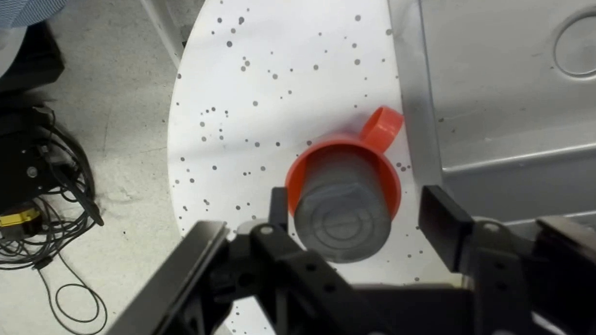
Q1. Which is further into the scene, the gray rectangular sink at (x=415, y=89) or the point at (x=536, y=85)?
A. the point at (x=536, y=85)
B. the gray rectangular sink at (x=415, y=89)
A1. A. the point at (x=536, y=85)

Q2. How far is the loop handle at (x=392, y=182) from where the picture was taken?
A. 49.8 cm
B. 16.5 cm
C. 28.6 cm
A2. B. 16.5 cm

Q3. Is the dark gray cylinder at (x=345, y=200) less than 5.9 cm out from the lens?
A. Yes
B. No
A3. B. No

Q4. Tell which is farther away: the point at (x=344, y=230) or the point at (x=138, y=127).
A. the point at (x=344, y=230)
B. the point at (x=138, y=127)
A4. B. the point at (x=138, y=127)

